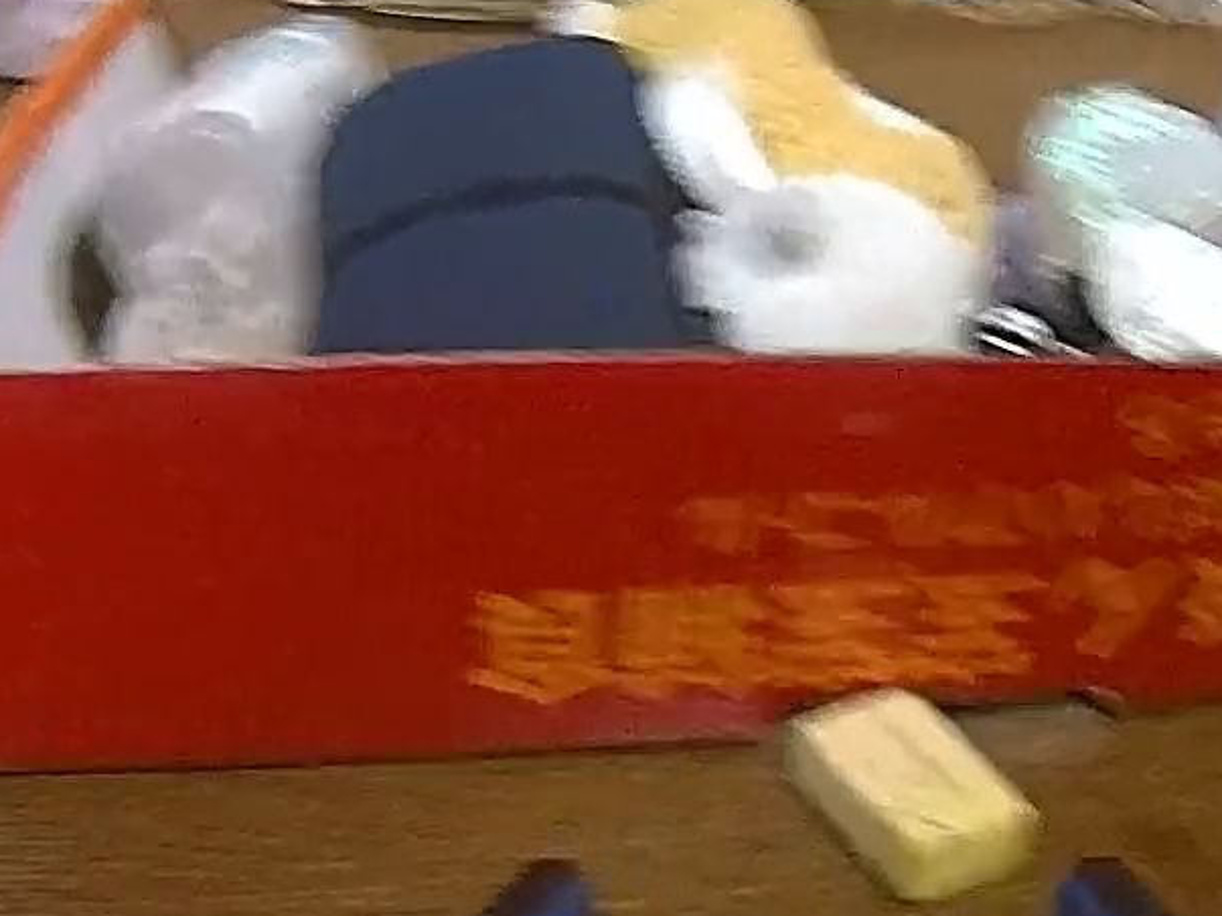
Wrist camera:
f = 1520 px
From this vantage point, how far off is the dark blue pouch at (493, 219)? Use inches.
9.9 inches

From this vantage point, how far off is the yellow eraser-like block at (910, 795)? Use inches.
8.5 inches

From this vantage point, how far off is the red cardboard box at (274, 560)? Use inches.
7.7 inches

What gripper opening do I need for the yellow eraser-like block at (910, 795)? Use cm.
2.6 centimetres

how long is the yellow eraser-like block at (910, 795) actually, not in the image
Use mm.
38 millimetres

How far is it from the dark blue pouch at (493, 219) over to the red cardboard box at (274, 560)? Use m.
0.082 metres

